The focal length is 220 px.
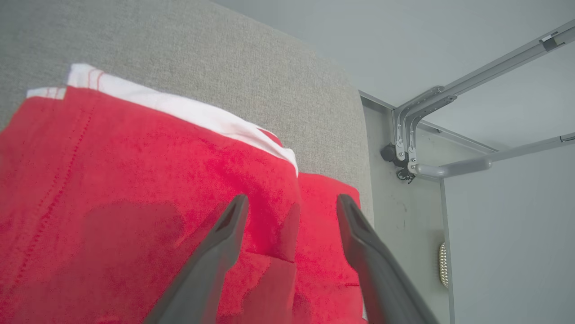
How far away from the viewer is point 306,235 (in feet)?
0.559

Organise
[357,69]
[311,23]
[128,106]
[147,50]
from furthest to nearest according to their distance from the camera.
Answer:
[357,69] → [311,23] → [147,50] → [128,106]

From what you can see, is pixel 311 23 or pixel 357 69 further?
pixel 357 69

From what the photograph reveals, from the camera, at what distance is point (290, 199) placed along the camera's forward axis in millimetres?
141

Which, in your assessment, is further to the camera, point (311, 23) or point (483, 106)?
point (483, 106)

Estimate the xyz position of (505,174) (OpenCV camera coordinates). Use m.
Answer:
(0.697, -0.015, 0.689)

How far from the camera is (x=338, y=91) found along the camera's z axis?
29.9cm

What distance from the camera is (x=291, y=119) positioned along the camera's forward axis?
9.26 inches

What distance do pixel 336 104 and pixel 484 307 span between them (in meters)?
0.813

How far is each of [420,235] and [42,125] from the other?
1014 millimetres

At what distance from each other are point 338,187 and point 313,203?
39 mm

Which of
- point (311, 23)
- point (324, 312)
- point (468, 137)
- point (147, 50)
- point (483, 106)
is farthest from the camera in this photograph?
point (468, 137)

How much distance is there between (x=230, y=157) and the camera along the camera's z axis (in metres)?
0.136

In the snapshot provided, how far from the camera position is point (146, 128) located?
123 mm

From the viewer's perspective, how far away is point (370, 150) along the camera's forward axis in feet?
2.743

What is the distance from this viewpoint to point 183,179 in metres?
0.129

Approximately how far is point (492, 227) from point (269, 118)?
85.6 centimetres

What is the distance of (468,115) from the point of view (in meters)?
0.854

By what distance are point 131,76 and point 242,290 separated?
17.5cm

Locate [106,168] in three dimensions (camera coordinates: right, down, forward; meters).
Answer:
(-0.095, -0.006, 0.114)

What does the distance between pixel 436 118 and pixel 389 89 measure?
0.306 metres

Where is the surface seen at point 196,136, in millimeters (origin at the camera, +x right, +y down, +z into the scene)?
(-55, -26, 133)

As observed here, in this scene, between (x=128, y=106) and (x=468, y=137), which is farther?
(x=468, y=137)
